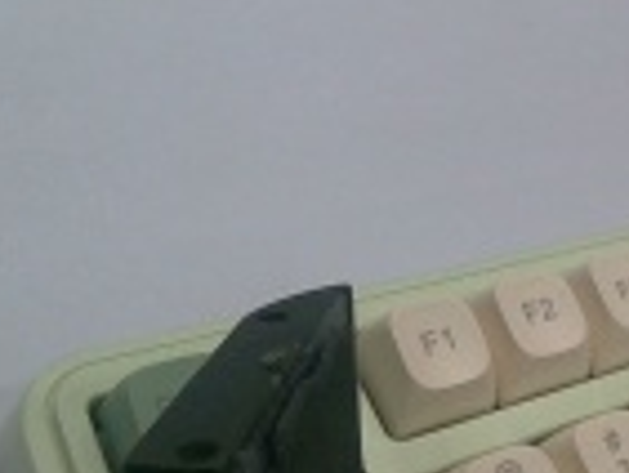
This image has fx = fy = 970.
**Question:** Out of the spot at [376, 461] and the spot at [510, 153], which is closer in?
**Answer:** the spot at [376, 461]

**Question:** Let me check the distance from the spot at [376, 461] to the spot at [69, 167]. I need it in mm. A rough figure will do.
**Answer:** about 107 mm

**Question:** Looking at this photo, what's the depth of the spot at [42, 180]? I need it in mm. A rough figure will do.
**Answer:** about 212 mm

**Question:** Distance of the spot at [82, 363] from camera < 70 mm? (yes/no)
**Answer:** no

**Question:** Tell me the distance between the spot at [24, 29] and the spot at [470, 452]. I need it in mm. A rough figure will do.
**Answer:** about 158 mm

**Question:** What's the distance from my viewpoint to the spot at [69, 167]? I need it in mm. A rough figure will do.
**Answer:** about 216 mm

**Question:** How far does the spot at [470, 452] lie from the point of view of this shot? I need it in mm. A rough figure will do.
**Answer:** about 139 mm

**Question:** Checking: how far is the spot at [24, 29] from my camera right now? I need it in mm. A rough figure will do.
**Answer:** about 246 mm

